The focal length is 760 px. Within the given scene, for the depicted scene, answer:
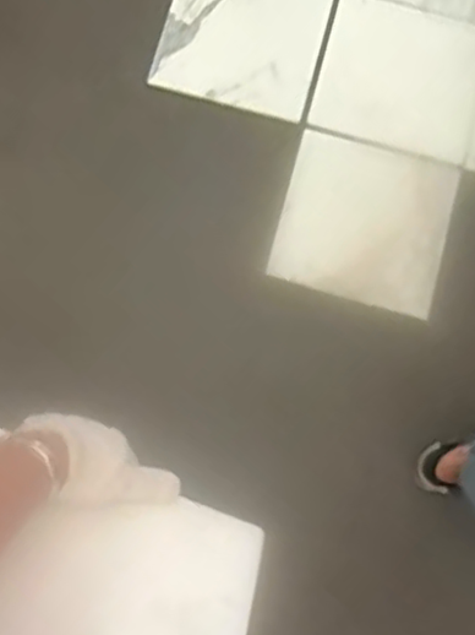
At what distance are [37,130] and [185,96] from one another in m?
0.293

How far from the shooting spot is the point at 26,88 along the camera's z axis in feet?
4.869

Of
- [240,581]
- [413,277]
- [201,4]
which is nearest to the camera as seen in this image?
[240,581]

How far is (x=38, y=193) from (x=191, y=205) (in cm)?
30.2

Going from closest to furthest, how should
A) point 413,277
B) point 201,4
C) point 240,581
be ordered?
point 240,581
point 413,277
point 201,4

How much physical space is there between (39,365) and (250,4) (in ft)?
2.668

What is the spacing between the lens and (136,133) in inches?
58.22

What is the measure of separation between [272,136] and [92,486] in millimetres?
1041

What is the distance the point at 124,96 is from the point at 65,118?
0.399 feet

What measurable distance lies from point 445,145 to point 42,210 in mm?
756

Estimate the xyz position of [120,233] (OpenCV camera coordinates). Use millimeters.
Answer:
(-232, -164, 1509)

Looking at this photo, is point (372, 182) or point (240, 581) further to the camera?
point (372, 182)

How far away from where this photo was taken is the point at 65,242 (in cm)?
147.8

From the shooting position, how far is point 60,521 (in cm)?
53.9

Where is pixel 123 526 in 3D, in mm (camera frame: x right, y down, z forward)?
(-88, 161, 571)

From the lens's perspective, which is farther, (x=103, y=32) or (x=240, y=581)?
(x=103, y=32)

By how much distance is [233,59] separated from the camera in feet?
4.818

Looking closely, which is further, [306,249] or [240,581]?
[306,249]

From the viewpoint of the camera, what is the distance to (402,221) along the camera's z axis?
1.334 meters

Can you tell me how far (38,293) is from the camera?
147.3 cm

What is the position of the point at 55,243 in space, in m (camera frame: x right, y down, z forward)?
(-0.354, -0.142, 1.473)

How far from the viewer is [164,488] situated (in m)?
0.614

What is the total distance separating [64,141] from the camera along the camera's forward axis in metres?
1.478
